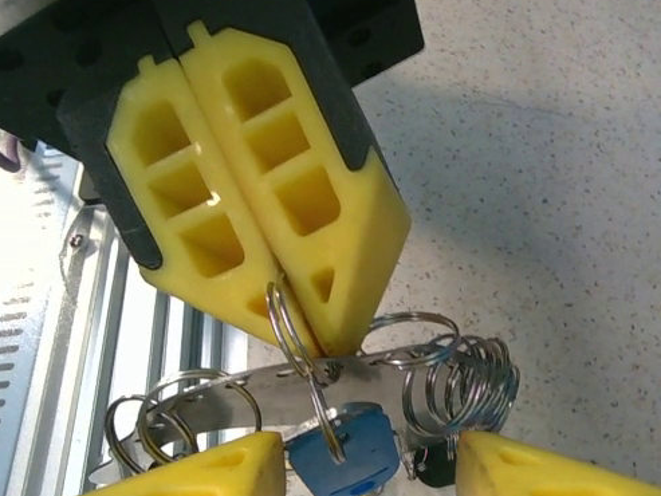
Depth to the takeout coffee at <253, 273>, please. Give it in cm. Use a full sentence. I can't spot any takeout coffee.
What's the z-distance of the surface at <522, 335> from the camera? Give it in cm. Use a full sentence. Seen from the camera, the surface at <522, 335> lies at a depth of 28.5 cm.
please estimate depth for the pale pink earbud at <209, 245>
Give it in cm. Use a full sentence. I can't spot any pale pink earbud.
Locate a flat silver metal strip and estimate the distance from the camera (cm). <267, 397>, 11.5 cm
